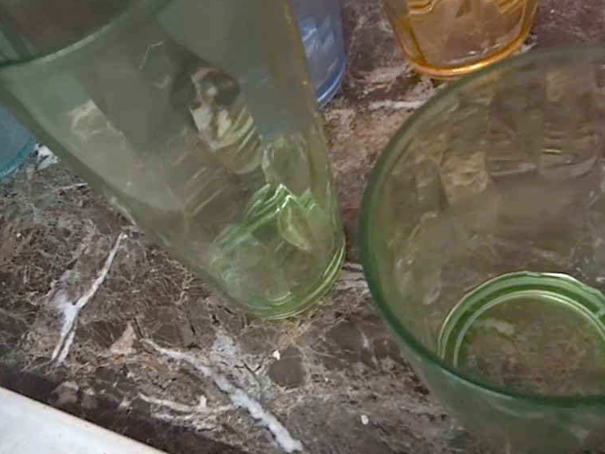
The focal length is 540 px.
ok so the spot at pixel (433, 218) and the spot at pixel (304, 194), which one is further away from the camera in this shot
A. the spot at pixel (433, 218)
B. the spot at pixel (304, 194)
B.
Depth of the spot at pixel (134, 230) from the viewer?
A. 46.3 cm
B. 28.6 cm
B.
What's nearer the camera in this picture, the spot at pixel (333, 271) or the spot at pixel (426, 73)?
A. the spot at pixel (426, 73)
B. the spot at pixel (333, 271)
B.
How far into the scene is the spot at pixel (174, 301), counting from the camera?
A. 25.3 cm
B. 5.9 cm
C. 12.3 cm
A.
